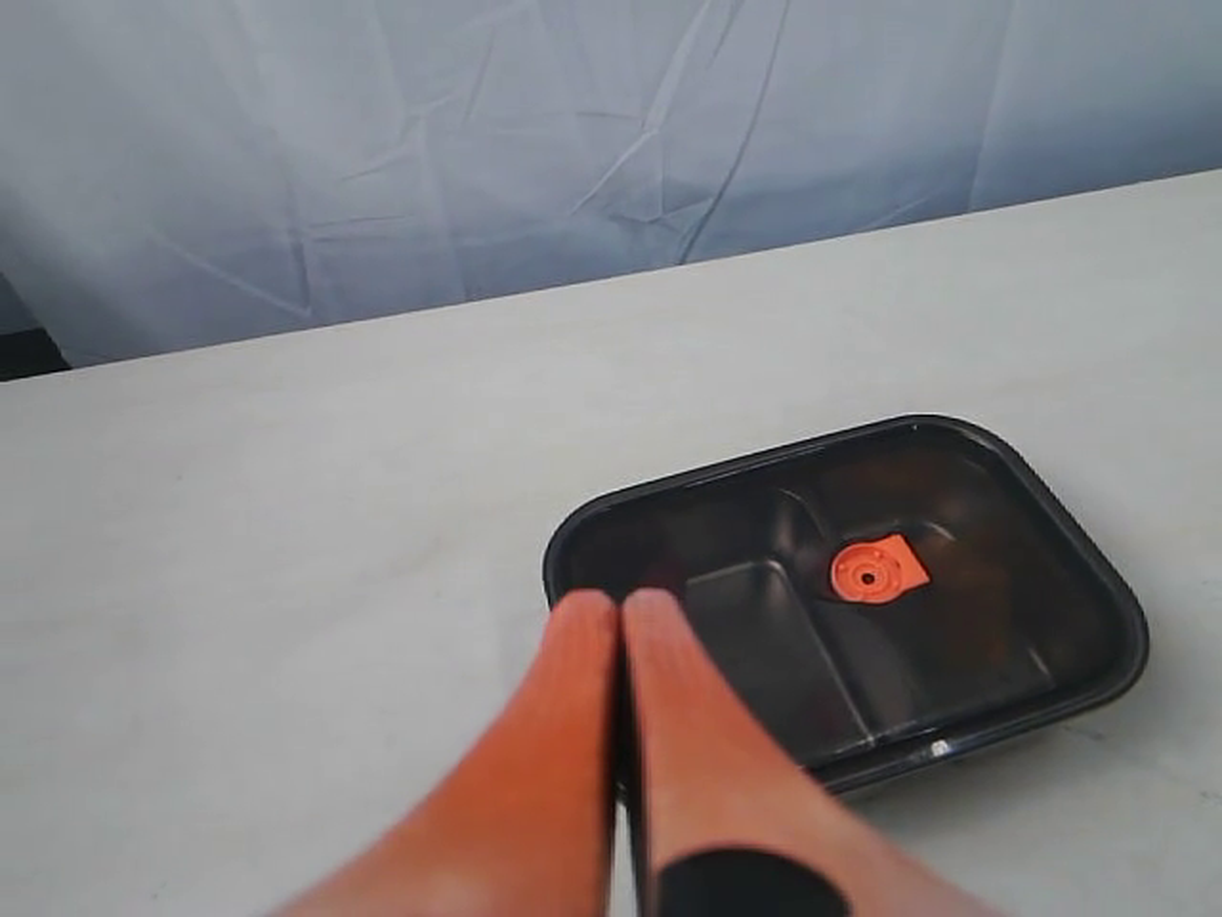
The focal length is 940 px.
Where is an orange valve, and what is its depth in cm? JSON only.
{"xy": [871, 572], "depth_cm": 40.2}
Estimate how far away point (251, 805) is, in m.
0.41
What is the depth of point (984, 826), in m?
0.39
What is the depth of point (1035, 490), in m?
0.42
